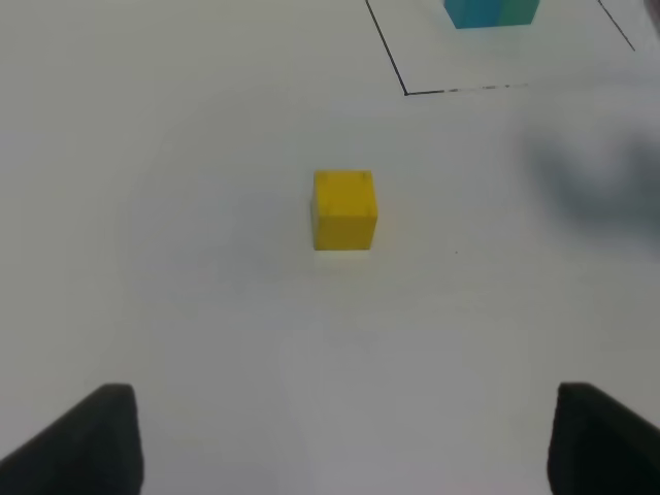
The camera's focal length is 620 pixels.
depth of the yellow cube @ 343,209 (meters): 0.412
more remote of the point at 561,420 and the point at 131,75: point at 131,75
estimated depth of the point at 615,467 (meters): 0.099
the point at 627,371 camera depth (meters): 0.402
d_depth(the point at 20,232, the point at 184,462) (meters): 0.084
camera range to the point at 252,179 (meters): 0.477
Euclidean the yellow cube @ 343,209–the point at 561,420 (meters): 0.302
